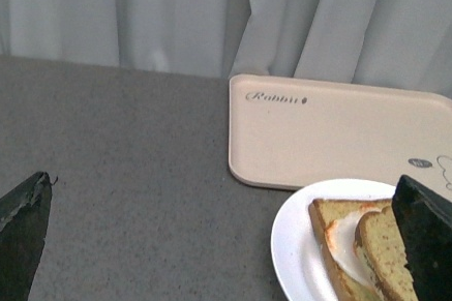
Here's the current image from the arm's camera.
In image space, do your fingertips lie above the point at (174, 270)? Yes
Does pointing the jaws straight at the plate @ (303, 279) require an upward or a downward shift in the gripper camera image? Down
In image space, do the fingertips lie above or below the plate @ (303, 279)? Above
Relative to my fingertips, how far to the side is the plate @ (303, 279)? Right: 0.102 metres
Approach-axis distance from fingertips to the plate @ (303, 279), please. Roughly 0.167 metres
